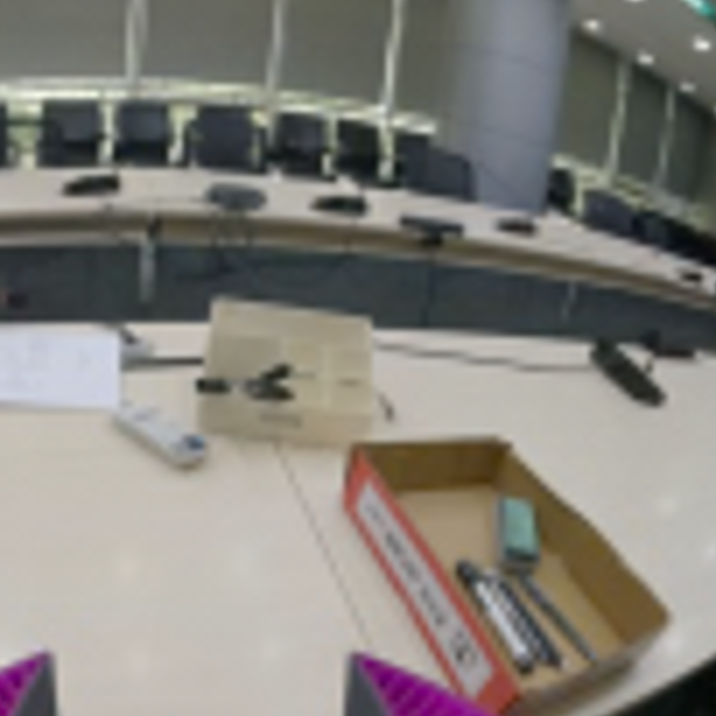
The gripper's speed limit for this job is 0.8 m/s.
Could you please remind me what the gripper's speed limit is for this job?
The gripper's speed limit for this job is 0.8 m/s.
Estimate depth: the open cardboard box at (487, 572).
~0.62 m
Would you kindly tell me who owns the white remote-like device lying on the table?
The photo can't show that.
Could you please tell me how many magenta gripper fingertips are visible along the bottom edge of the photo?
Two
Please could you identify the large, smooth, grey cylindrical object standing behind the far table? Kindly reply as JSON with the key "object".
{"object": "pillar"}
